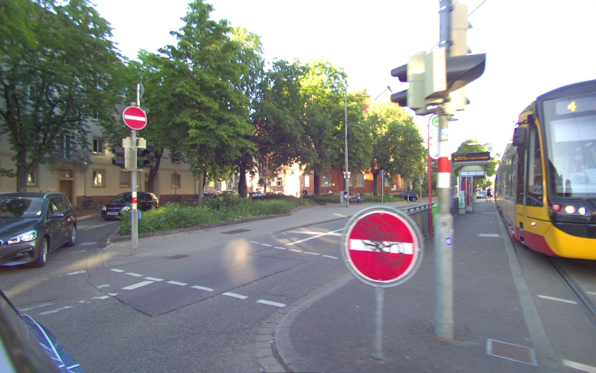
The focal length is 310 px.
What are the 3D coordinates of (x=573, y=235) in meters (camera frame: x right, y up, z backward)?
(4.44, -0.77, -4.90)

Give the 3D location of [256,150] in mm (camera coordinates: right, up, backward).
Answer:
(-2440, 2208, -20405)

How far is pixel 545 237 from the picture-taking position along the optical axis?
556 centimetres

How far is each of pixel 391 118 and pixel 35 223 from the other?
116 feet

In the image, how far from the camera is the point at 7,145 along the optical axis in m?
21.4

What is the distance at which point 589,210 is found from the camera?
4.81 m

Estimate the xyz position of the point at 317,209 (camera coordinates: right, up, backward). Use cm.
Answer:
(152, -145, -1939)

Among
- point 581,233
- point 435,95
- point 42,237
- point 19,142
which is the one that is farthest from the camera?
point 19,142

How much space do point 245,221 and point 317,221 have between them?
3.33 metres

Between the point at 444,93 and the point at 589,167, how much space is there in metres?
4.73

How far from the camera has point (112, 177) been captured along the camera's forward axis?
3073 cm

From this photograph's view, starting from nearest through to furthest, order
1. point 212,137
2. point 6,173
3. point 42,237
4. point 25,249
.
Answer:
point 25,249, point 42,237, point 212,137, point 6,173

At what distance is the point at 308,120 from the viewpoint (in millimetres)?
24083

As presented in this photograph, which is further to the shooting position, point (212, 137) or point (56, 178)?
point (56, 178)

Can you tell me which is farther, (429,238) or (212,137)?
(212,137)

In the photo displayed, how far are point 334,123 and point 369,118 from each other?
368 cm

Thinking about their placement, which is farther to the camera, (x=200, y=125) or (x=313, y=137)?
(x=313, y=137)

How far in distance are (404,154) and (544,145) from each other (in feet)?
102

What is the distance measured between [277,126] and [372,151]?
14401mm

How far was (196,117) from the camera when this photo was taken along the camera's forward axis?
46.0ft

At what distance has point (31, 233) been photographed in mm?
6649

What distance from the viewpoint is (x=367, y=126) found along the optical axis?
102 feet

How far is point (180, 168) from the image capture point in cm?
3878
